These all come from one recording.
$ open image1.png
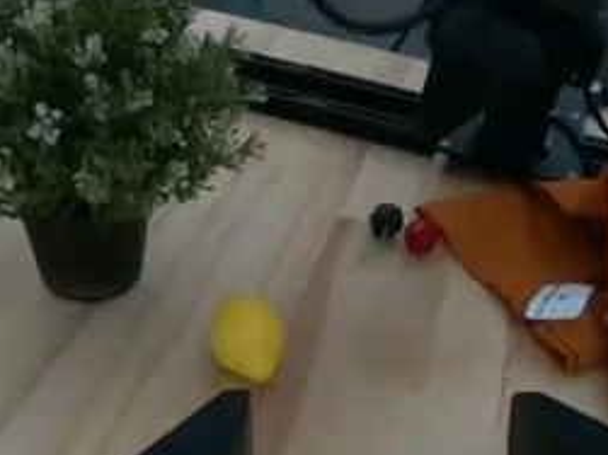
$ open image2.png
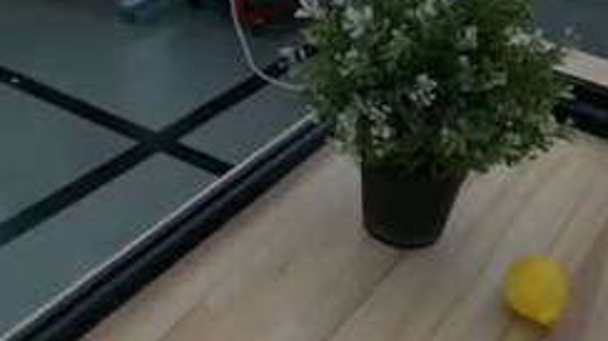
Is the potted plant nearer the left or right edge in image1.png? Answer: Left
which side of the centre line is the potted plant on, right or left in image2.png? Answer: Right
